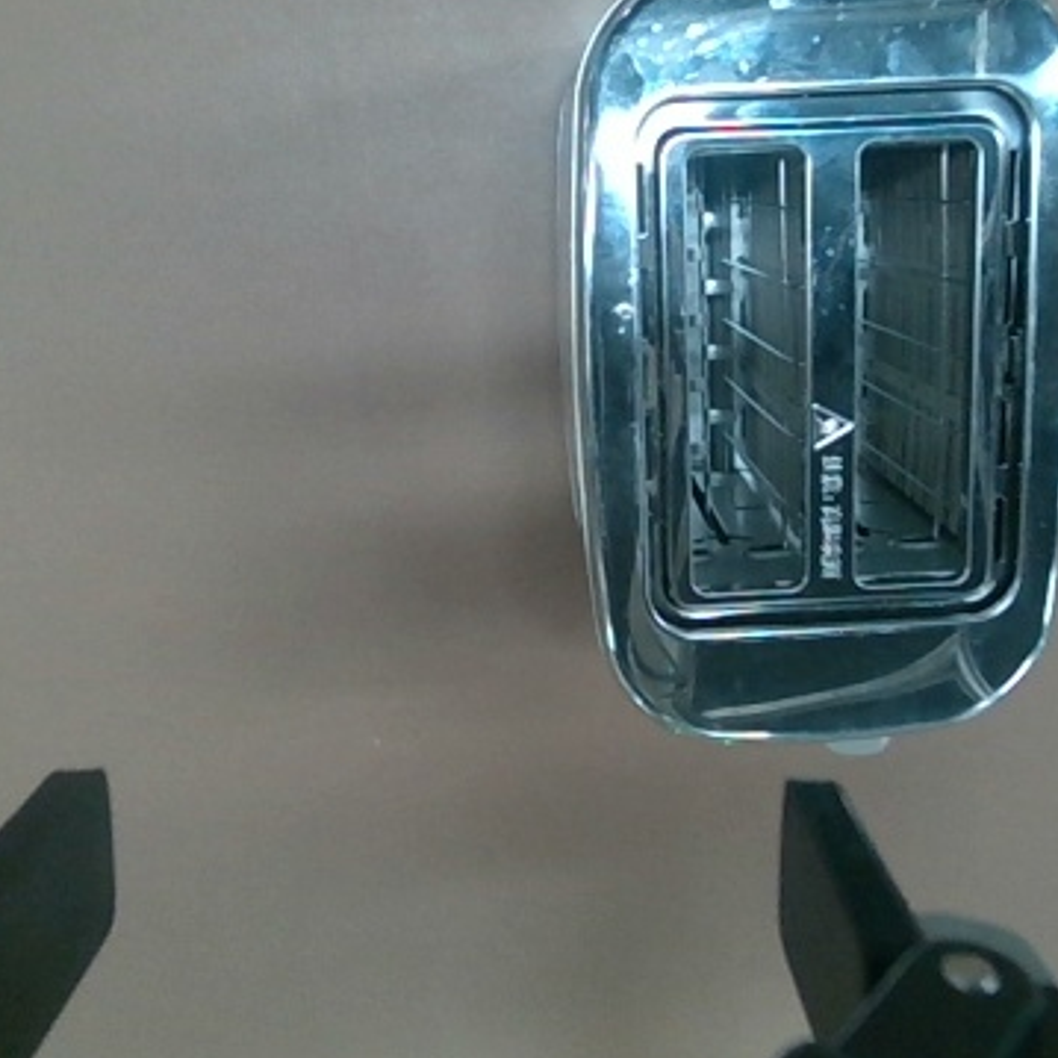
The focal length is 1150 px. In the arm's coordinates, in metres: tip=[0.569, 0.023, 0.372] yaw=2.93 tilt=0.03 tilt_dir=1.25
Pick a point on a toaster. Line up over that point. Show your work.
Toaster: at (835, 414)
Spot straight below the gripper: (503, 397)
Gap right in the image ≈ 0.107 m
Gap up in the image ≈ 0.021 m
Image right, in the arm's axes = (cos(yaw), sin(yaw)) = (cos(2.93), sin(2.93)) = (-0.978, 0.210)
Image up, in the arm's axes = (-sin(yaw), cos(yaw)) = (-0.210, -0.978)
Move = gap right × image right + gap up × image up = 0.107 × (-0.978, 0.210) + 0.021 × (-0.210, -0.978) = (-0.109, 0.002) m
Goal = tip + move = (0.569, 0.023) + (-0.109, 0.002) = (0.460, 0.025) m
Length of the move = √((-0.109)² + 0.002²) = 0.109 m
Lined up before moving (within 0.02 m)? 0.109 ≥ 0.02, so no
